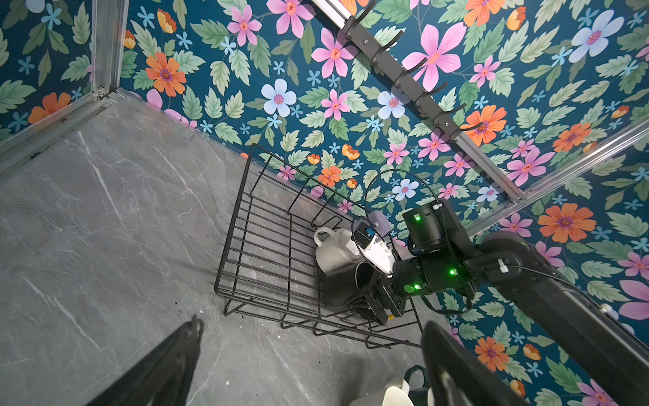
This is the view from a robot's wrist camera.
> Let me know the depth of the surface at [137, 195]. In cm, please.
I'd estimate 40.8 cm.
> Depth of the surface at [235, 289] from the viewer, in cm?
I'd say 41.5 cm.
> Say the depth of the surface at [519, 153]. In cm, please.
68.6 cm.
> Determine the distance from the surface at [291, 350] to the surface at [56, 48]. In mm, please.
I'd say 657 mm.
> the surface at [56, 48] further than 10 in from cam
yes
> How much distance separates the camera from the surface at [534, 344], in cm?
Roughly 64.8 cm from the viewpoint.
